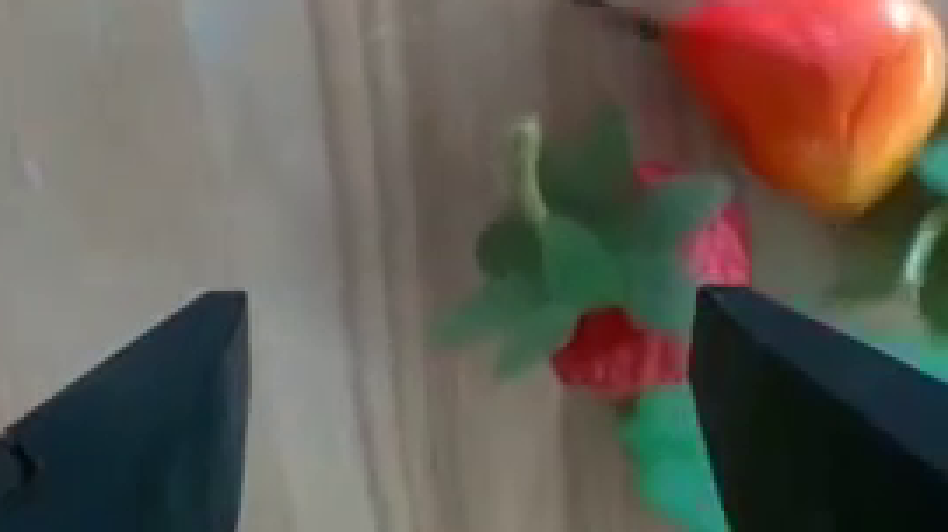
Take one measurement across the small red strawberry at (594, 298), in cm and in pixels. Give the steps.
Real size ≈ 3.0 cm
Opposite edges: (564, 380), (645, 167)
Size in pixels = √((645 − 564)² + (380 − 167)²) = 228 px
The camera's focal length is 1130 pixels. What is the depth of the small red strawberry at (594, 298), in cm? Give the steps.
Depth = focal length × real size ÷ size in pixels = 1130 × 3.0 ÷ 228 = 14.9 cm
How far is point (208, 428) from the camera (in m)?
0.086
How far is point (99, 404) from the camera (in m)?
0.078
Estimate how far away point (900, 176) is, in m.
0.148
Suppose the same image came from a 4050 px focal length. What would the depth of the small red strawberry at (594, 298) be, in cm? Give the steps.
Depth = focal length × real size ÷ size in pixels = 4050 × 3.0 ÷ 228 = 53.3 cm
